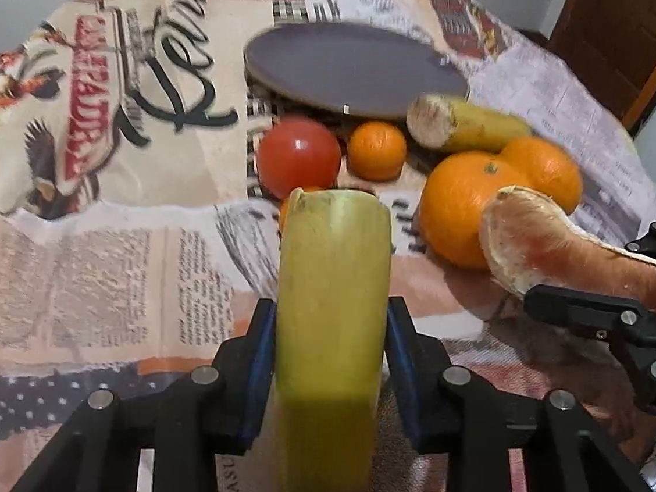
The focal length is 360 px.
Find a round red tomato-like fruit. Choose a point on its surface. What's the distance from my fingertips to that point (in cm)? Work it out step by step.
Where the fingertips would meet: at (332, 310), depth ~ 13.1 cm
Round red tomato-like fruit: at (298, 152), depth ~ 18.6 cm
Ahead = object depth - fingertip depth = 18.6 - 13.1 = 5.5 cm
Right of the fingertips ~ -1.8 cm
Down from the fingertips ~ -6.9 cm
Straight-line distance = sqrt(ahead**2 + right**2 + down**2) = sqrt(5.5**2 + (-1.8)**2 + (-6.9)**2) = 9.0 cm
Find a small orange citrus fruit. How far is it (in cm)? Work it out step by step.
Pixel: (375, 145)
Edge pixels: (377, 121), (377, 181)
Apparent size = 181 - 121 = 60 px
Actual size ~ 3.7 cm
Distance from the camera = focal length * actual size / apparent size = 360 * 3.7 / 60 = 22.2 cm
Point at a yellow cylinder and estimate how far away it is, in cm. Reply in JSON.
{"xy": [333, 284], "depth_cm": 9.9}
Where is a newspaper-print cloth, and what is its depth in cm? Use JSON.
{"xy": [91, 236], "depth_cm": 16.9}
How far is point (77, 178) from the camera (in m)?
0.198
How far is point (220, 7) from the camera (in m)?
0.360
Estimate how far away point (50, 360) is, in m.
0.129
